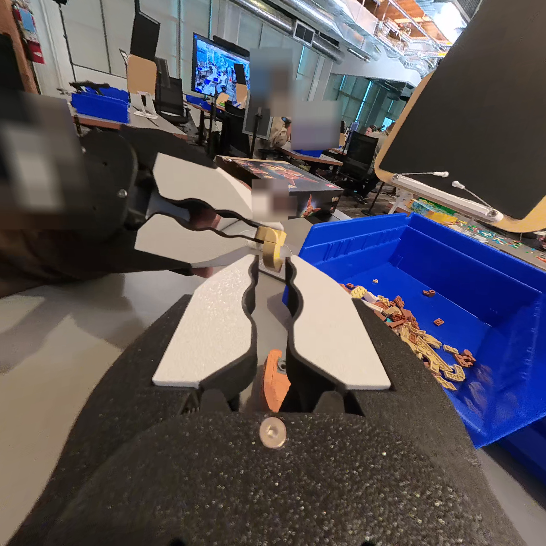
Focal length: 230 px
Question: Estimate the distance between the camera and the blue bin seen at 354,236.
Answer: 31 cm

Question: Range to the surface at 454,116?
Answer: 45 cm

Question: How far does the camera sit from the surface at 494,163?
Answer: 42 cm

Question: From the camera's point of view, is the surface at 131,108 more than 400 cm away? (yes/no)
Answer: No

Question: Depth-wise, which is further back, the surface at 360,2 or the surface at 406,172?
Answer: The surface at 360,2

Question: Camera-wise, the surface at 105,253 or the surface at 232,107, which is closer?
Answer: The surface at 105,253

